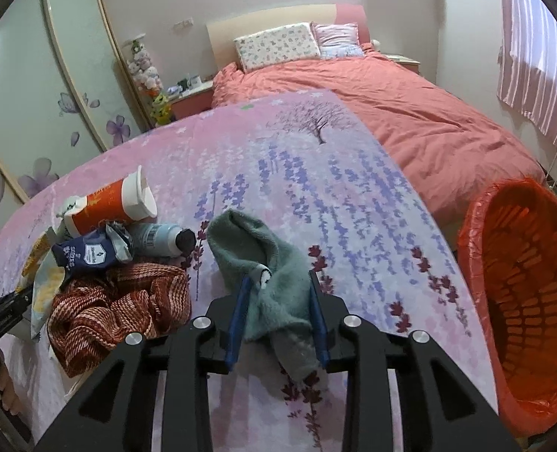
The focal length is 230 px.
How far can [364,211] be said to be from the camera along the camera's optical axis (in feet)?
0.526

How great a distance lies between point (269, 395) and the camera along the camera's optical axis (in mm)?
92

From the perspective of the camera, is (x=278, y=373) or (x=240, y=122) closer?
(x=278, y=373)

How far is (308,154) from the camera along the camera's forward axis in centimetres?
21.2

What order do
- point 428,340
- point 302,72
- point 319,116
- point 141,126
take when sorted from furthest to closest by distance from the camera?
point 141,126
point 302,72
point 319,116
point 428,340

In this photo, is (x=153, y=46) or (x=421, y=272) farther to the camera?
(x=153, y=46)

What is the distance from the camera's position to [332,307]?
8.7 cm

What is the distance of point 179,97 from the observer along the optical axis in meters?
1.572

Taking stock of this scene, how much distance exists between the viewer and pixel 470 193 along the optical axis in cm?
47.0

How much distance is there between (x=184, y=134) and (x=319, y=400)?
35.1cm

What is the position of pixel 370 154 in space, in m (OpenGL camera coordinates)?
(0.088, 0.068, -0.200)

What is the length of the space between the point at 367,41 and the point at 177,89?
1829mm

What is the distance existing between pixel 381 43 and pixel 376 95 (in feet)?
5.189

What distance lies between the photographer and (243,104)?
1.114 feet

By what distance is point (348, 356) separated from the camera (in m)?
0.064

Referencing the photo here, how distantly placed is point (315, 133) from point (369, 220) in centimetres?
12.9

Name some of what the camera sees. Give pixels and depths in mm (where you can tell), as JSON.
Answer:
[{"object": "coral duvet", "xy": [408, 106], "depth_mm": 820}, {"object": "orange bin", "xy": [532, 296]}, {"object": "grey-green sock", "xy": [274, 278], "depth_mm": 112}, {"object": "dark blue packet", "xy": [87, 255], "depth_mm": 116}, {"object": "red-and-white knit cloth", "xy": [117, 307], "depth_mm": 99}, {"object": "cup", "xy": [114, 203], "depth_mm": 147}]

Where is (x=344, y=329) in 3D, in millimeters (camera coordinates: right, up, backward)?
(23, -36, -73)
